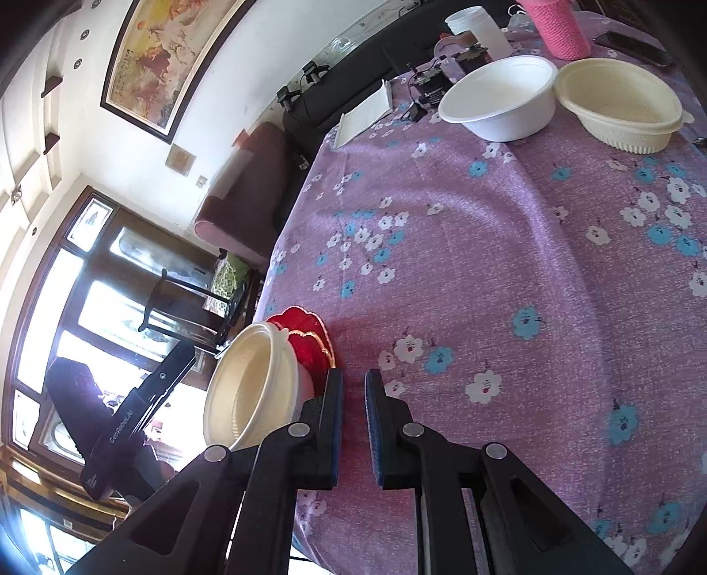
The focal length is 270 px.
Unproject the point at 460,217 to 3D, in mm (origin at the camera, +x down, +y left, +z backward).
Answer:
(-84, -106, -233)

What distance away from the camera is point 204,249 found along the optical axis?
10.250 ft

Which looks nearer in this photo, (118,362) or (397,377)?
(397,377)

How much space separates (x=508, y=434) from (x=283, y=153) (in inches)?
75.03

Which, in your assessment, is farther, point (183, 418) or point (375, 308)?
point (183, 418)

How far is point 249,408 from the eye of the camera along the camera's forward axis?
11.33 inches

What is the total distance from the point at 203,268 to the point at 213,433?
3396mm

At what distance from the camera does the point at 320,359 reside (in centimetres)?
26.0

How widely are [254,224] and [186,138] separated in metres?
1.35

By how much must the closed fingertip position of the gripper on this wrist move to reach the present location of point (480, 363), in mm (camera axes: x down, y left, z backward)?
(3, -90, -40)

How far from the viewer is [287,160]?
1.60 meters

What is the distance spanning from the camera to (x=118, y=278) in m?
2.15

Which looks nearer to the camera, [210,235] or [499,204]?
[499,204]

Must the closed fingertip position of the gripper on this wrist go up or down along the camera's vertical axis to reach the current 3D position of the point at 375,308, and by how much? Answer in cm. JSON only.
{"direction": "up", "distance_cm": 3.3}

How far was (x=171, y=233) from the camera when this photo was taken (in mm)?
2806

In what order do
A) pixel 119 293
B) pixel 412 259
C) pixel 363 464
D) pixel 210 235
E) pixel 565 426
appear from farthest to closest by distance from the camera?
1. pixel 119 293
2. pixel 210 235
3. pixel 412 259
4. pixel 363 464
5. pixel 565 426

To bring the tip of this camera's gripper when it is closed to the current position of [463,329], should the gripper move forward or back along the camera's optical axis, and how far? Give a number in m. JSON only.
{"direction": "forward", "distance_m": 0.060}

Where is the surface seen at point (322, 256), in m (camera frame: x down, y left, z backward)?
(-0.072, 0.039, -0.389)

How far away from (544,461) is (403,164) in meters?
0.36

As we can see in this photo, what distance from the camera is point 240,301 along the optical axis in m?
1.44

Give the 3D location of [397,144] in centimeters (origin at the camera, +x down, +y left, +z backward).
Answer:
(-25.2, -7.5, -36.6)

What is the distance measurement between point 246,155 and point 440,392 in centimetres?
172.6

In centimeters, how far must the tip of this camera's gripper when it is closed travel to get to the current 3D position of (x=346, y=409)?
12.0

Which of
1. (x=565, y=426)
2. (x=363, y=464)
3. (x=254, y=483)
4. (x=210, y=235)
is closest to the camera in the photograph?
(x=254, y=483)

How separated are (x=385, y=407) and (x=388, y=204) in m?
0.29

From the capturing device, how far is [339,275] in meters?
0.34

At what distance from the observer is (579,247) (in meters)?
0.14
